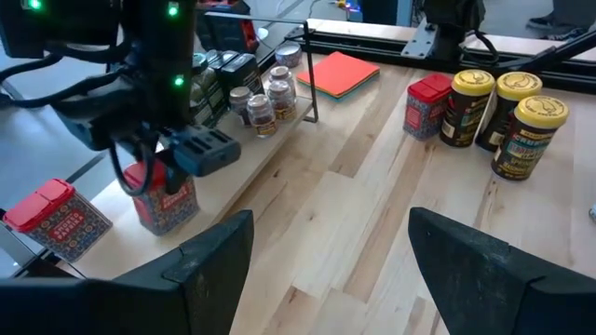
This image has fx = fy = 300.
(1) can u tell if the red tin at <166, 197> is left or right of gripper
Solution: left
(2) What depth would a depth sensor at the camera report for the red tin at <166, 197>? Roughly is fine.
Solution: about 35cm
